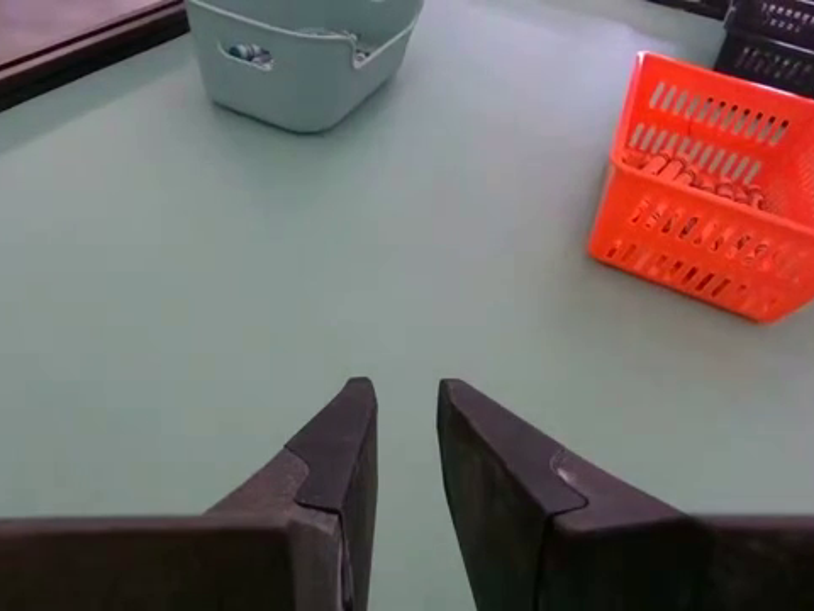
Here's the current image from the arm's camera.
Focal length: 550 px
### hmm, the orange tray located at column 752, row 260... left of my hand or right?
right

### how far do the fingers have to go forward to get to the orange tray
roughly 5.4 inches

